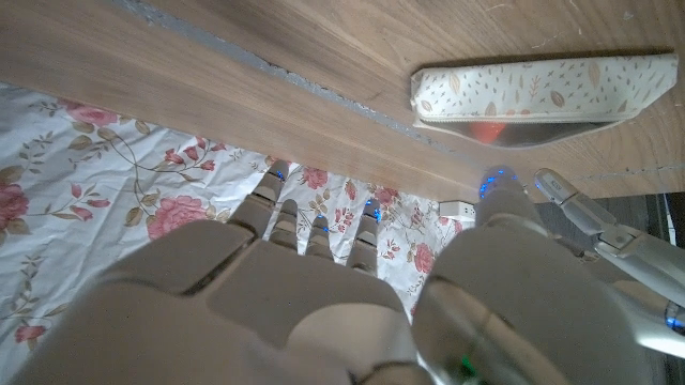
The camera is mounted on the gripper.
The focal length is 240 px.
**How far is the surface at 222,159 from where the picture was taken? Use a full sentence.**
Measured from the camera, the surface at 222,159 is 44.2 cm away.

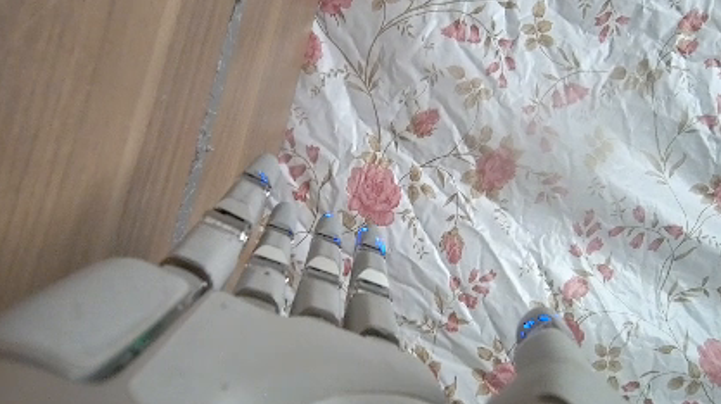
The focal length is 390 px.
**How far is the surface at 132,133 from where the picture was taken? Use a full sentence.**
Measured from the camera, the surface at 132,133 is 18.5 cm away.

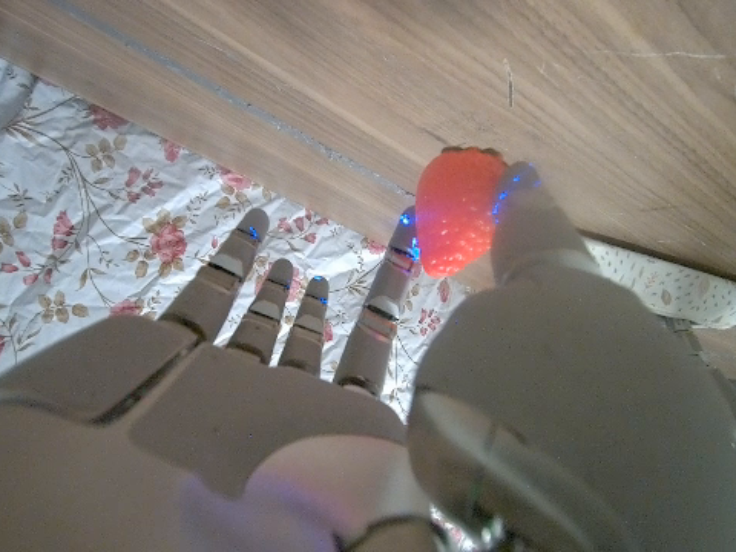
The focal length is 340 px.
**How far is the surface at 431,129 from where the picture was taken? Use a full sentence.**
Measured from the camera, the surface at 431,129 is 27.6 cm away.

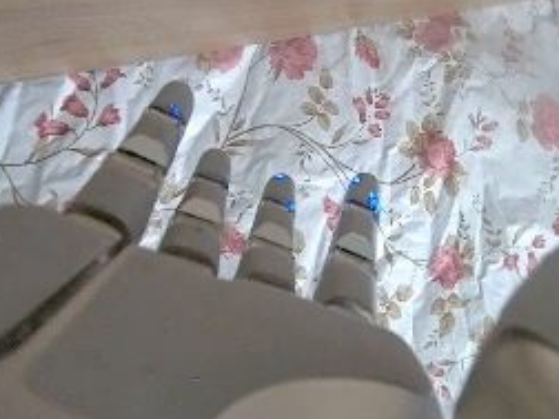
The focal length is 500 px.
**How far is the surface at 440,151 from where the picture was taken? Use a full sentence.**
Measured from the camera, the surface at 440,151 is 59.1 cm away.

